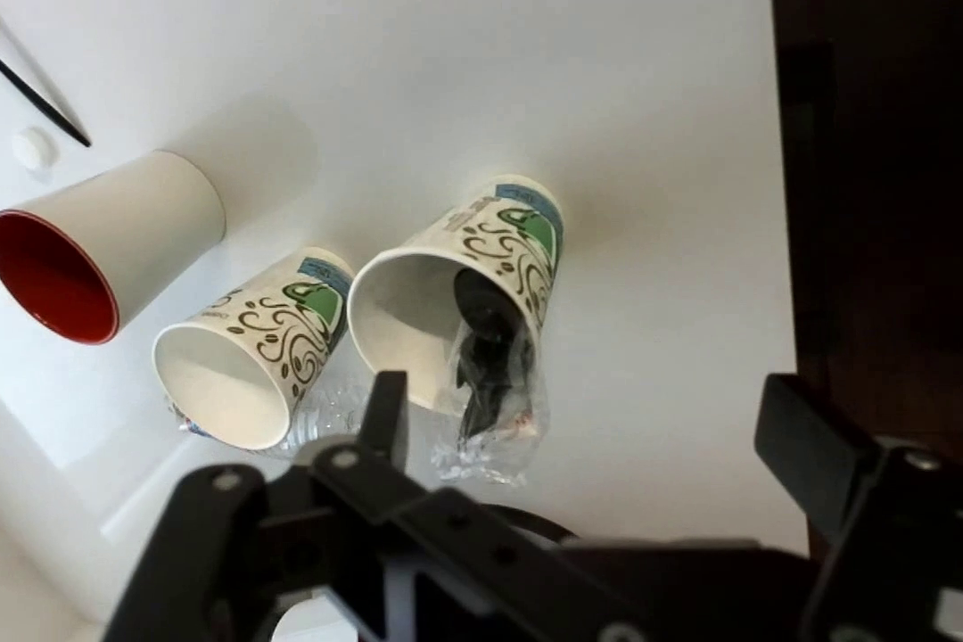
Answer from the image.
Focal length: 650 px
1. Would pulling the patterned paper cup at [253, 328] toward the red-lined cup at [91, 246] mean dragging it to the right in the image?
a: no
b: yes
a
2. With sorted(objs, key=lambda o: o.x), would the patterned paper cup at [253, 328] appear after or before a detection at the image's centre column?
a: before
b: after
a
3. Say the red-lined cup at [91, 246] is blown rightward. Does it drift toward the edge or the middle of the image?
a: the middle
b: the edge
a
